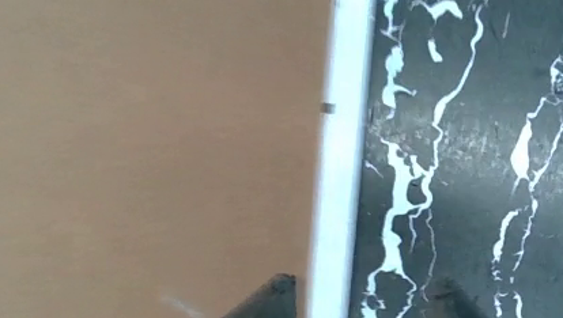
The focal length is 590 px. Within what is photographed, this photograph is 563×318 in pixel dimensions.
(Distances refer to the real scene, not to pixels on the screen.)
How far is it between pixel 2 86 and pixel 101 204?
2.57 inches

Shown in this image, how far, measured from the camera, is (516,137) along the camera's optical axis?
270 millimetres

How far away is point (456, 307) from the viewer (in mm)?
109

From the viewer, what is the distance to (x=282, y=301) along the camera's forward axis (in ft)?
0.407

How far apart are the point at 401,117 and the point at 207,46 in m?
0.096

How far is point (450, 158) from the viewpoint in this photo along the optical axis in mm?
277

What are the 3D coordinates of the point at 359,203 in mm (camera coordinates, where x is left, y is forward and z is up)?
(-38, 285, -22)

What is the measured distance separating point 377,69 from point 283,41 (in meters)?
0.046

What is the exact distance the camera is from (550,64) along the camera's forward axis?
26.8cm

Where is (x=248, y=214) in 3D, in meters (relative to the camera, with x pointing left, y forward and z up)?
(0.015, 0.288, -0.027)

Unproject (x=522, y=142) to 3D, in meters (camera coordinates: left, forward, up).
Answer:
(-0.115, 0.269, 0.009)

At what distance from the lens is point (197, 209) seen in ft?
0.947

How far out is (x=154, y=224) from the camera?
28.9 centimetres

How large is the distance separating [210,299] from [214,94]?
0.323 feet

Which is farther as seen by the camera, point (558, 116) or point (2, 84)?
point (2, 84)

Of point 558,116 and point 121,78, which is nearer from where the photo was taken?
point 558,116

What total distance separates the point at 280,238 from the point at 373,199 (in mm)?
48

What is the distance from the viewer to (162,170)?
289 millimetres

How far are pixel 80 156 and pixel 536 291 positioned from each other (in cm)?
22.2

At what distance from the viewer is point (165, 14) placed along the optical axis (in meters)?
0.290
